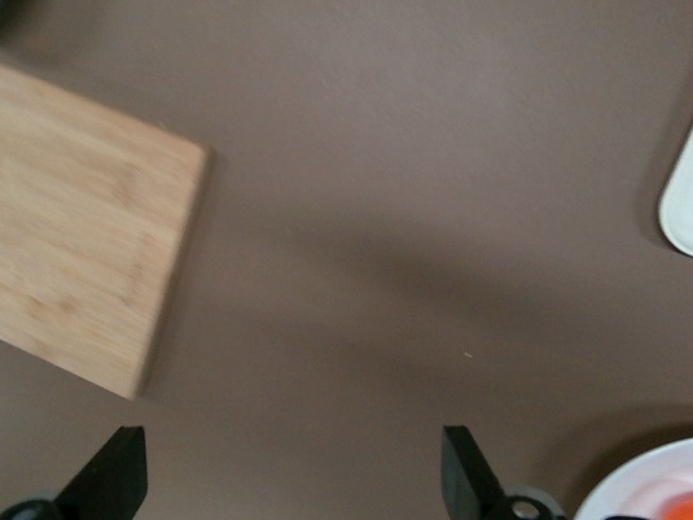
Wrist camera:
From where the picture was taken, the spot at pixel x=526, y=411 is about 40.8 cm away.
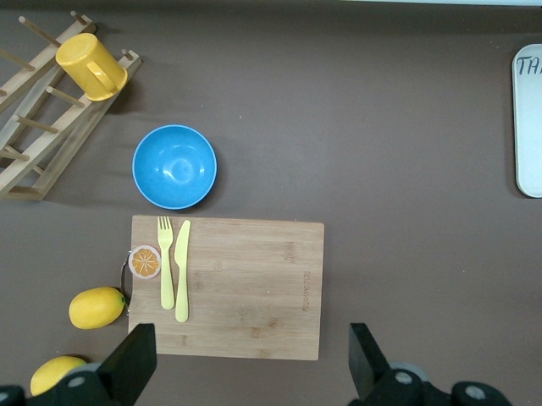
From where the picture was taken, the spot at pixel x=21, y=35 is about 57.5 cm away.
